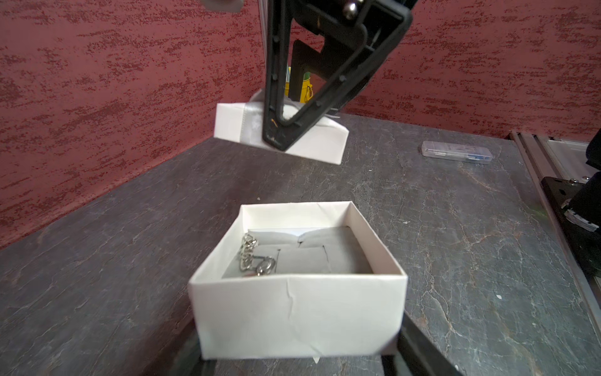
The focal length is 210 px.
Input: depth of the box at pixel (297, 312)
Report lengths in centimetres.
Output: Somewhere near 7.0 cm.
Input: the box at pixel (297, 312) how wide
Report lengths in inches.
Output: That'd be about 2.7 in.
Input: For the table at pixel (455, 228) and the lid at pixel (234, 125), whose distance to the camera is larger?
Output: The table sits farther back.
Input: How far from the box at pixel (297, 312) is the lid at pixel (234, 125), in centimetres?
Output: Around 10.2 cm.
